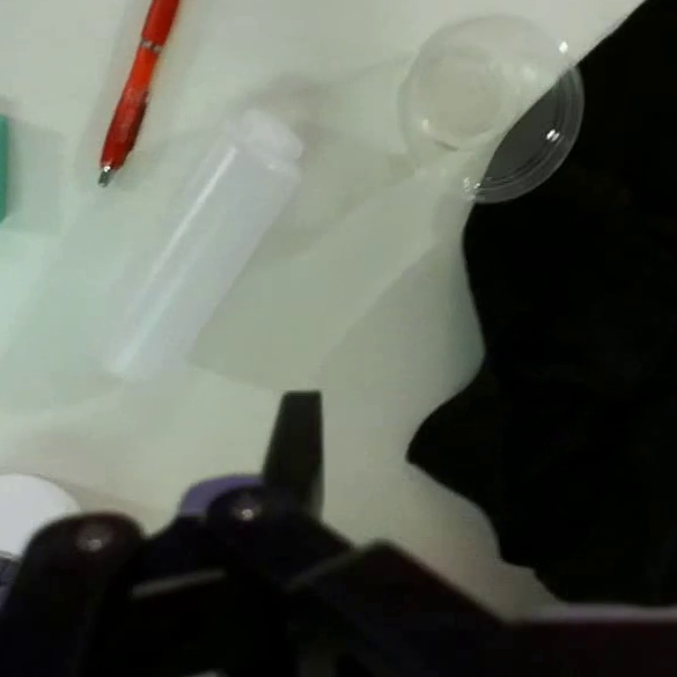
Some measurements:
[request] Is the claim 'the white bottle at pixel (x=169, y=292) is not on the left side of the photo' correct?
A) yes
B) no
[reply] B
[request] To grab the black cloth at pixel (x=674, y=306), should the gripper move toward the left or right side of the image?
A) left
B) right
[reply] B
